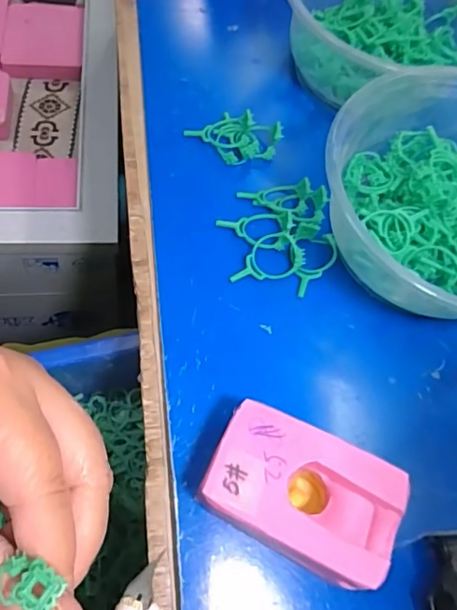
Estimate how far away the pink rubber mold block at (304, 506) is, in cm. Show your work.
Endpoints: (214, 451), (394, 541)
Actual size: about 8.2 cm
Size in pixels = sqrt((394 - 214)^2 + (541 - 451)^2) = 201 px
Focal length: about 520 px
Distance from the camera = focal length * actual size / size in pixels = 520 * 8.2 / 201 = 21.2 cm
